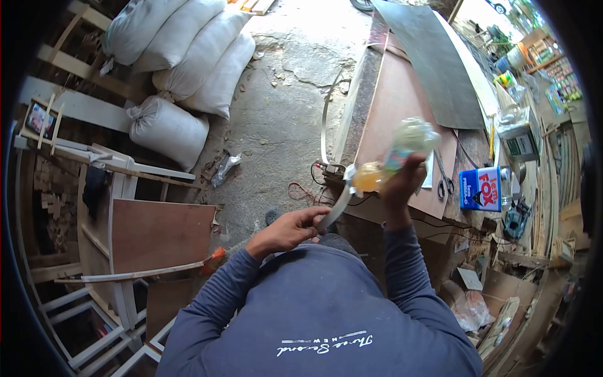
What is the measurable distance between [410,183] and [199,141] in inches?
57.18

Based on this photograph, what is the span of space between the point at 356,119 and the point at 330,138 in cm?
78.0

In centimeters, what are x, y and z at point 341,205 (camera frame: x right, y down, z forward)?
(8.5, 3.3, 40.4)

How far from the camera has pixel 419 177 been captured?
25.7cm

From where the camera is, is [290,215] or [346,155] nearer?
[290,215]

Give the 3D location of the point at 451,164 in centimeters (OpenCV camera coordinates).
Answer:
(62.4, -10.3, 62.1)

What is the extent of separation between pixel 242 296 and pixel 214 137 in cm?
139.5

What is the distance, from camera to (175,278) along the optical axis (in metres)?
1.52

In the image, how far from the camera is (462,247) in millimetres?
1401

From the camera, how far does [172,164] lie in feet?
4.18

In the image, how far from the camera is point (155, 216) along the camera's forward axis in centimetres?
91.2

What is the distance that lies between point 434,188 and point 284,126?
1139 mm

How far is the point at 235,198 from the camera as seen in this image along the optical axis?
1439 millimetres

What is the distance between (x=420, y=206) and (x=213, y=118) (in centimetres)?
157.8

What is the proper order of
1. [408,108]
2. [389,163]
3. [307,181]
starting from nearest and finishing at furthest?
[389,163], [408,108], [307,181]

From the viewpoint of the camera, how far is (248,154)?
4.707 ft

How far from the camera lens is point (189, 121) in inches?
45.19

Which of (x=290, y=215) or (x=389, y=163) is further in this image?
(x=290, y=215)

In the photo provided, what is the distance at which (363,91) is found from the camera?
0.64 m

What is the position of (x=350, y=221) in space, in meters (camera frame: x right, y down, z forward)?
(0.375, 0.245, 1.429)

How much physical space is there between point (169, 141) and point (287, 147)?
0.85 metres

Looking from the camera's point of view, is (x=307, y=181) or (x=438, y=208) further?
(x=307, y=181)

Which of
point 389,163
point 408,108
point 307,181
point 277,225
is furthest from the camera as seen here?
point 307,181
